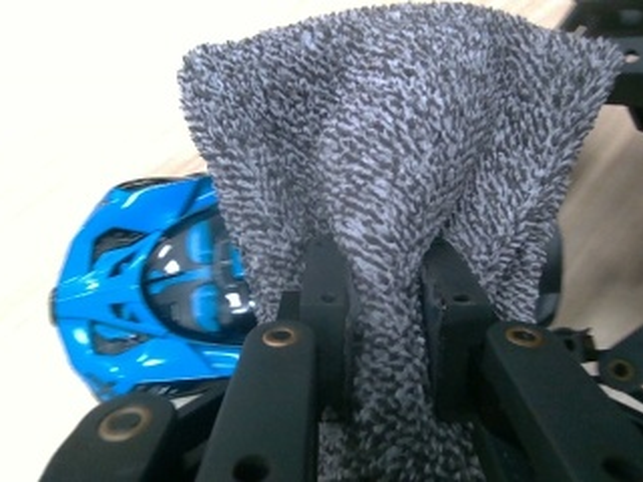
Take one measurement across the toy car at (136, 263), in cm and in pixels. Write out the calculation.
True span ≈ 6.6 cm
Edge pixels: (110, 190), (183, 392)
Apparent span = √((183 - 110)² + (392 - 190)²) = 215 px
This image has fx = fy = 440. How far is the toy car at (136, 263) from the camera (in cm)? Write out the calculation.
Distance = focal length × true span / apparent span = 440 × 6.6 / 215 = 13.5 cm
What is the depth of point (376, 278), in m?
0.084
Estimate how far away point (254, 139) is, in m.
0.097
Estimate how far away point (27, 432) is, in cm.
13.6
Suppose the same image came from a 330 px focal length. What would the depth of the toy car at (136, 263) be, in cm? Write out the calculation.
Distance = focal length × true span / apparent span = 330 × 6.6 / 215 = 10.1 cm
